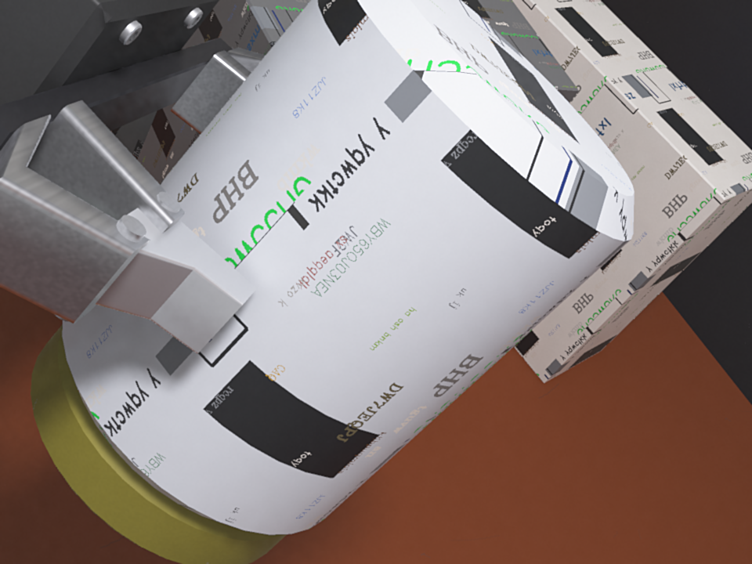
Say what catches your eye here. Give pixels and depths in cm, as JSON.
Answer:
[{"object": "jar", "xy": [359, 267], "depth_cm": 17.3}]

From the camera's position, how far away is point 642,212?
508mm

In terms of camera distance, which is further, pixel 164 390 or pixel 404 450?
pixel 404 450

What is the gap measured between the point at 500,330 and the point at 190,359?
2.30 inches

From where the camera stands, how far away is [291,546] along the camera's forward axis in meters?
0.435

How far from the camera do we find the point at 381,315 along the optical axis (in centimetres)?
17.7

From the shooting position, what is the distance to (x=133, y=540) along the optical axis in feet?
0.679

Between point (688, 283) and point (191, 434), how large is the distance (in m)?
0.742

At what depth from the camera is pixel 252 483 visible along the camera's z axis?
0.196 meters

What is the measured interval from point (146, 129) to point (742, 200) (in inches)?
12.23

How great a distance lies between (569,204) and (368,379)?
49mm

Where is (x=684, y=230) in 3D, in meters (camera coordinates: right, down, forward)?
(0.153, -0.025, 0.495)

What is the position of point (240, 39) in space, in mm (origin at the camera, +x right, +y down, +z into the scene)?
(-46, -82, 337)

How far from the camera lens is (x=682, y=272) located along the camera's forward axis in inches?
34.20

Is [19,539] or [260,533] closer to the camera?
[260,533]

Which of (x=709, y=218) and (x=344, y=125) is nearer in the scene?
(x=344, y=125)

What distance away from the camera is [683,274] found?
86.8 centimetres

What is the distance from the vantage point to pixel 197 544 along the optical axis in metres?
0.209
